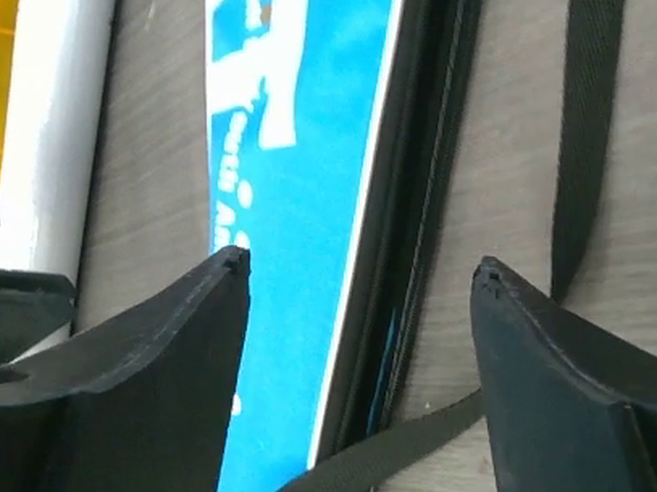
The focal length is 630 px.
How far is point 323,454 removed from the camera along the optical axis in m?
0.27

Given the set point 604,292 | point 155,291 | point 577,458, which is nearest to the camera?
point 577,458

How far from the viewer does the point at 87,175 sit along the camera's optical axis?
51.3 centimetres

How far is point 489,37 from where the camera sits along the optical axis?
9.40 inches

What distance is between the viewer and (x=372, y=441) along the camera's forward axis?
263 mm

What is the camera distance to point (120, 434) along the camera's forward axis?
0.257 feet

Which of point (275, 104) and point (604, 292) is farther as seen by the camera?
point (275, 104)

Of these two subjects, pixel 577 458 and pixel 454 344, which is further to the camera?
pixel 454 344

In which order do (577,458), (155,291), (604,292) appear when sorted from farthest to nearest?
(155,291) → (604,292) → (577,458)

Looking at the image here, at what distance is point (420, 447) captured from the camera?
0.26m

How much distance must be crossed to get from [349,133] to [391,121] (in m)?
0.02

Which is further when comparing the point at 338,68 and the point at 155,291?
the point at 155,291

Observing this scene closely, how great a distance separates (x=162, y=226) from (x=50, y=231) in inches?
4.66

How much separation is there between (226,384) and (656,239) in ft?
0.47

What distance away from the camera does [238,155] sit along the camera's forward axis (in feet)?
1.00

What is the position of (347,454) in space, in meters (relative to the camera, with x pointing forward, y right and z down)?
(0.264, 0.008, 0.084)

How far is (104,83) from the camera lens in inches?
19.53

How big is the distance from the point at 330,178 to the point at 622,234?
11.1cm

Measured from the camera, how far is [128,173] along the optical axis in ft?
1.57

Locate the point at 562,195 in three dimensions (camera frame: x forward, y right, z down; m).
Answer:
(0.220, 0.084, -0.018)

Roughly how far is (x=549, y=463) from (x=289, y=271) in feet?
0.64

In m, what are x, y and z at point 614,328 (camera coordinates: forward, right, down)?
(0.210, 0.096, 0.028)
